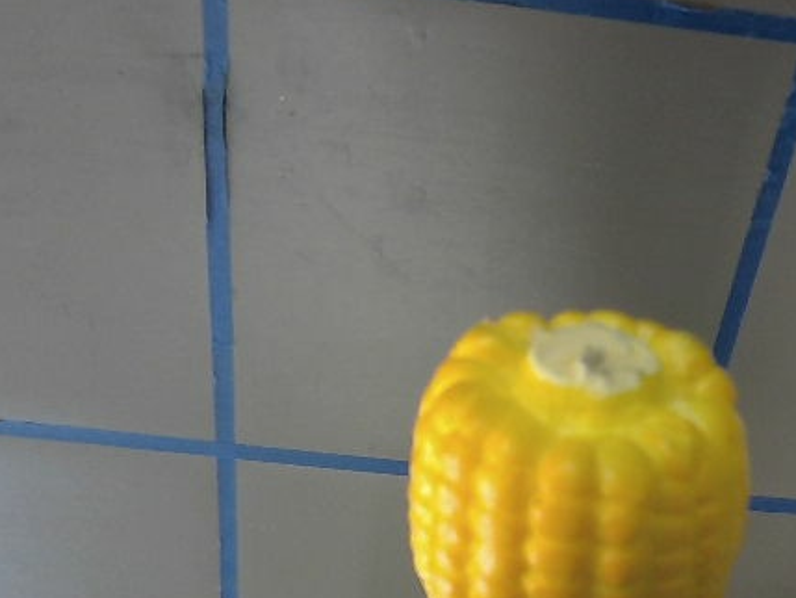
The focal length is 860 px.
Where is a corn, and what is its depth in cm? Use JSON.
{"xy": [579, 489], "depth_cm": 10.7}
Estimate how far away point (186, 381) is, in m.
0.43
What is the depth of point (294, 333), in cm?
41.2
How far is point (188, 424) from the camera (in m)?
0.44
